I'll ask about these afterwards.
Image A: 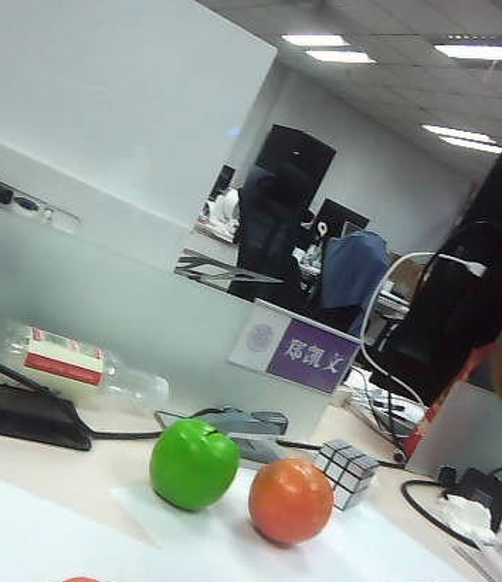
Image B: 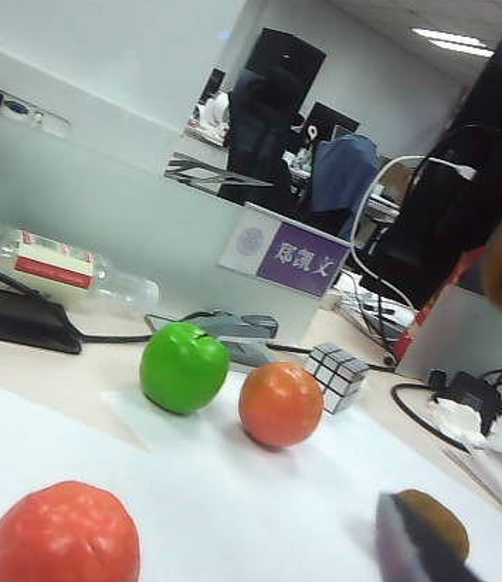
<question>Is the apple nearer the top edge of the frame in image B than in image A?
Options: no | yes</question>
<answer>yes</answer>
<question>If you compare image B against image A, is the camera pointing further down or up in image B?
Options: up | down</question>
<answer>down</answer>
